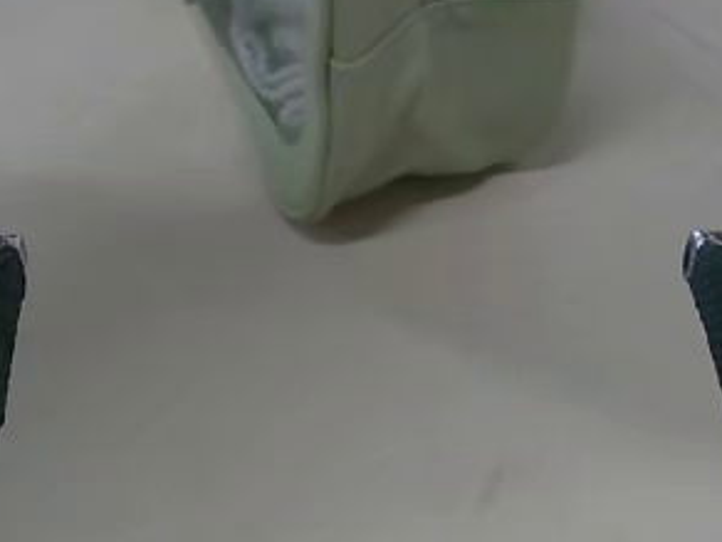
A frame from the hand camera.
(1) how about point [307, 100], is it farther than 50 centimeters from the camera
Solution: Nope.
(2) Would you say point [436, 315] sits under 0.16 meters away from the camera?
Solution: Nope.
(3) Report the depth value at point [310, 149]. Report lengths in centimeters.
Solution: Somewhere near 29.5 centimeters.
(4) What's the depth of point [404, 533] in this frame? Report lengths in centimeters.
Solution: It's roughly 25.4 centimeters from the lens.
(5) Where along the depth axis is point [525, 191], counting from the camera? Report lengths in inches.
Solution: Its depth is about 13.5 inches.
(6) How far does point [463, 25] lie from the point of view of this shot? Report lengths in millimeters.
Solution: Maybe 288 millimeters.
